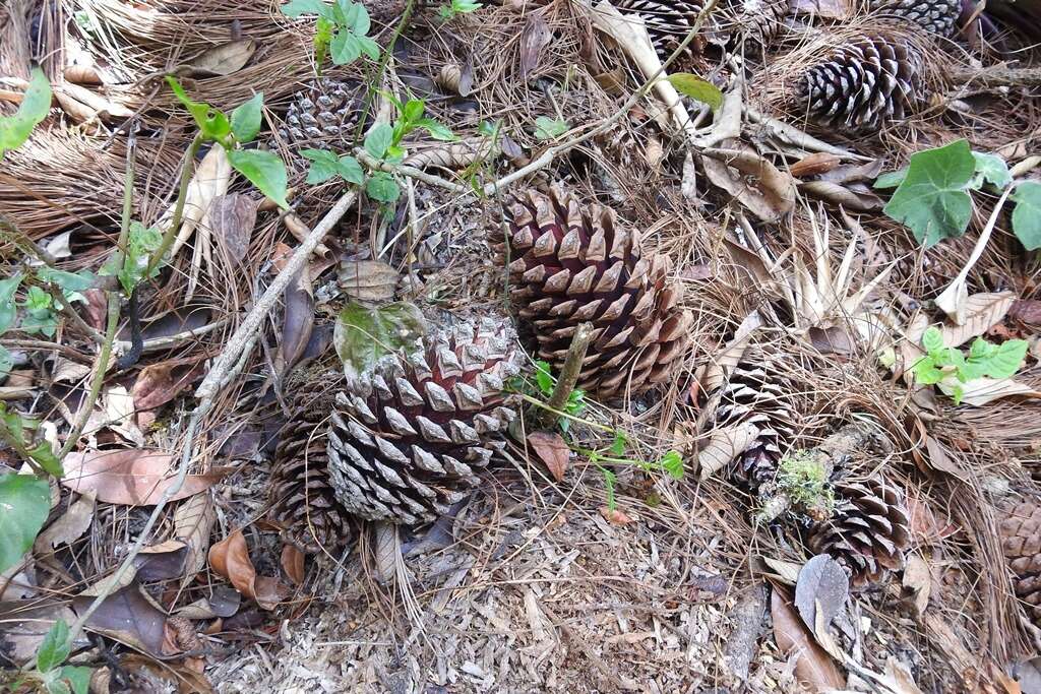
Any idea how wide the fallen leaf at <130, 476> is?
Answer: Approximately 2.5 cm.
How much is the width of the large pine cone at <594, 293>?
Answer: Approximately 6.5 cm.
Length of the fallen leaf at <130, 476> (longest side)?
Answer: Approximately 6.9 cm.
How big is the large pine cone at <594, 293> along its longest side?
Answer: Approximately 11.3 cm.
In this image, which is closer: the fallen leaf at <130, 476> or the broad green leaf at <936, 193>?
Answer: The fallen leaf.
